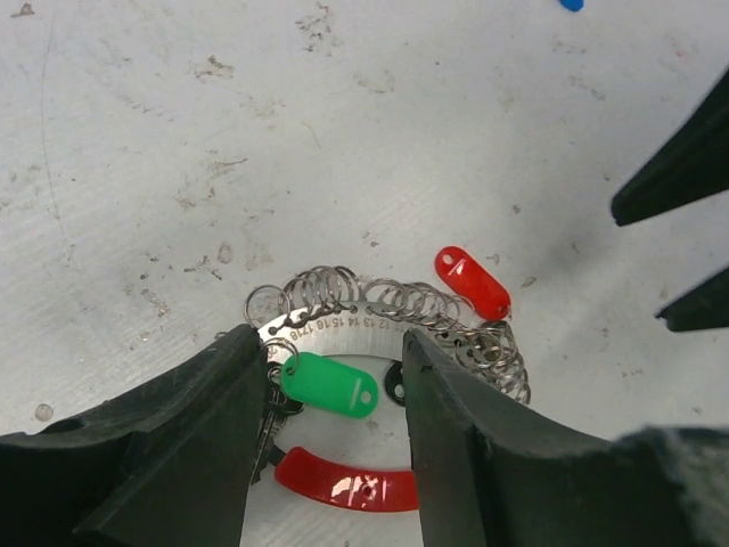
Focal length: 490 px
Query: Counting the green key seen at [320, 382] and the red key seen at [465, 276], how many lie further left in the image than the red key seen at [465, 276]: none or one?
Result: One
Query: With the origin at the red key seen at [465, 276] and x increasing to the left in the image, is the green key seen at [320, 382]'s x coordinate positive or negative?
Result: Positive
